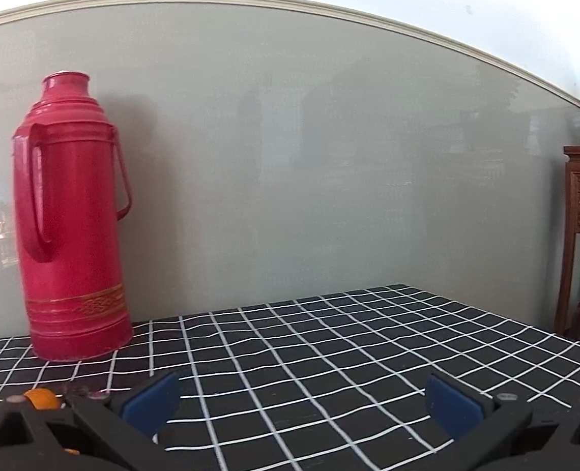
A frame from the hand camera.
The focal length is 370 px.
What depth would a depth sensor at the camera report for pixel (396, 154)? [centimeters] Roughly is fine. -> 69 cm
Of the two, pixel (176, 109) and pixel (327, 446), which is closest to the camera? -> Pixel (327, 446)
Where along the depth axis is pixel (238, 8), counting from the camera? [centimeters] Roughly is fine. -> 57 cm
